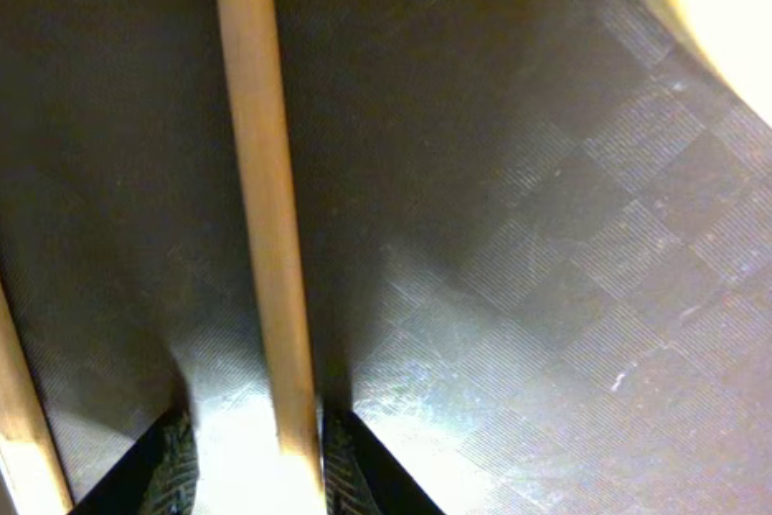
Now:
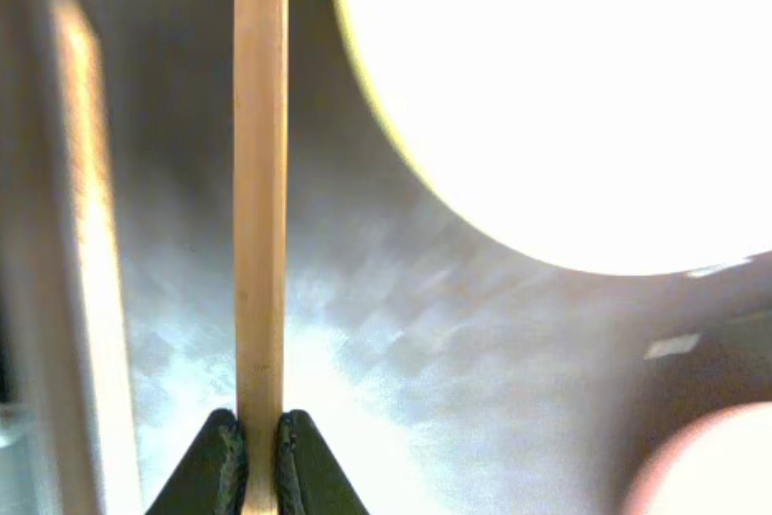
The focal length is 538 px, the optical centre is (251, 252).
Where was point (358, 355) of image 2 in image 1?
[450, 406]
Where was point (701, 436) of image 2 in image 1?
out of view
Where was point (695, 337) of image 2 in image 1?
out of view
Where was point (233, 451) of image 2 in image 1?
on the gripper
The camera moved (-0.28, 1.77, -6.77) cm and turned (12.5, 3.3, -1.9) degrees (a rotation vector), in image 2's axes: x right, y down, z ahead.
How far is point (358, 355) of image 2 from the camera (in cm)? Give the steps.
Match in image 1: (450, 406)
Lens distortion: small
Corrected for the turn = (450, 406) rotated by (-12.5, -3.3, 1.9) degrees = (425, 546)
Parallax in y = 546 - 355 = 191 px
Pixels from centre = 546 - 252 = 294 px
Depth = (focal length * move down - pixels from centre * move ahead) / parallax = (538 * 1.77 - 294 * (-6.77)) / 191 = (952.26 - (-1990.38)) / 191 = 2942.64 / 191 = 15.4 cm
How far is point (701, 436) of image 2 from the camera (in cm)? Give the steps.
Match in image 1: out of view, so can't triangulate
Depth ~ 16.3 cm
